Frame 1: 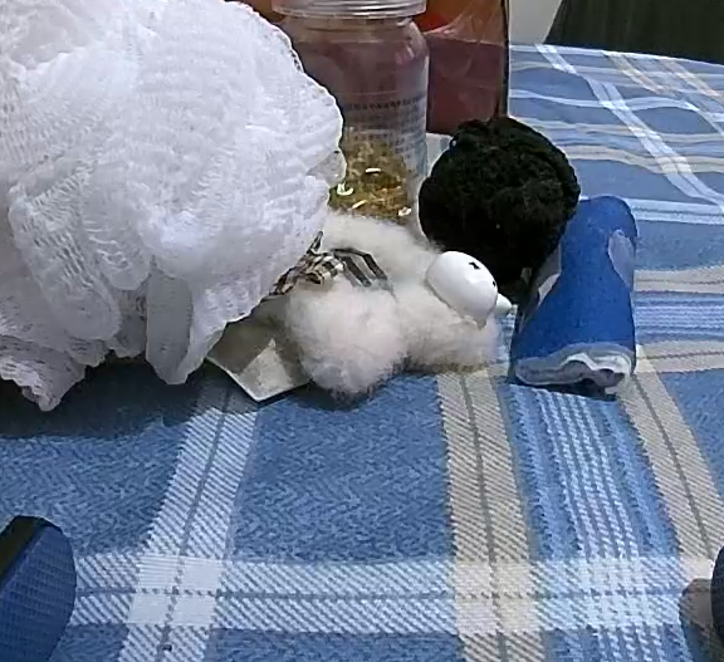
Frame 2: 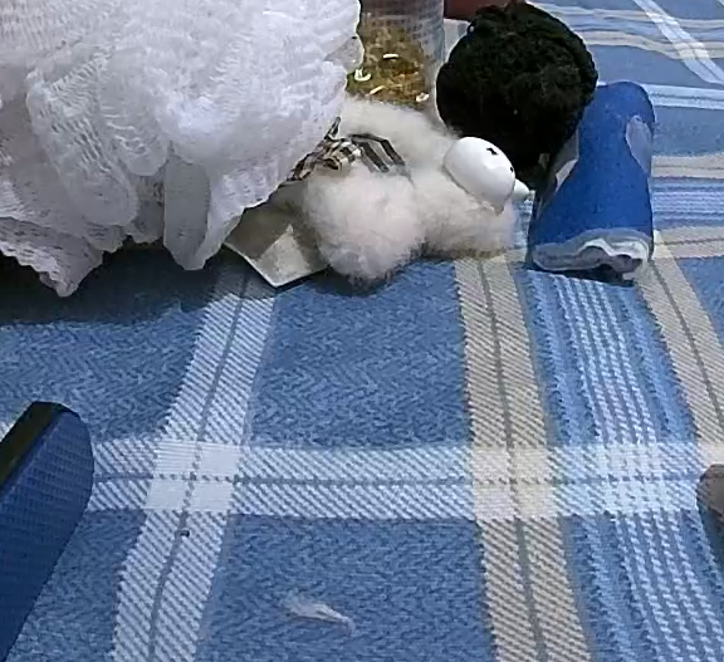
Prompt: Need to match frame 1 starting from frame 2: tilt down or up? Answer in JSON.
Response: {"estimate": "up"}

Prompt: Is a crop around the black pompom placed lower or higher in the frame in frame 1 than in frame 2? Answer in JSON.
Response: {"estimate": "lower"}

